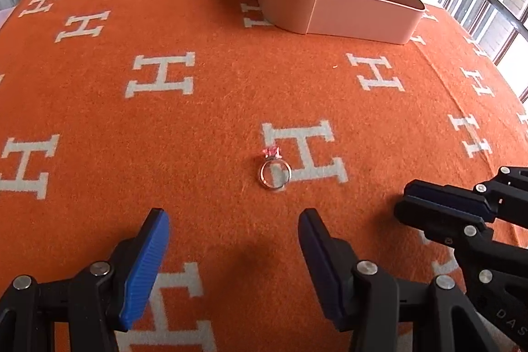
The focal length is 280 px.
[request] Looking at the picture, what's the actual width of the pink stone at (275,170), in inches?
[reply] 0.7 in, roughly.
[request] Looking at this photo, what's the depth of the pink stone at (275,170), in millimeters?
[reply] About 155 mm from the camera.
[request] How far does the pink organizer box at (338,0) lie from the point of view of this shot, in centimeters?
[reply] 20.9 cm or so.
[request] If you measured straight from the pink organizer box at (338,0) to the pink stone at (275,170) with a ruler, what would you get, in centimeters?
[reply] Around 15.9 cm.
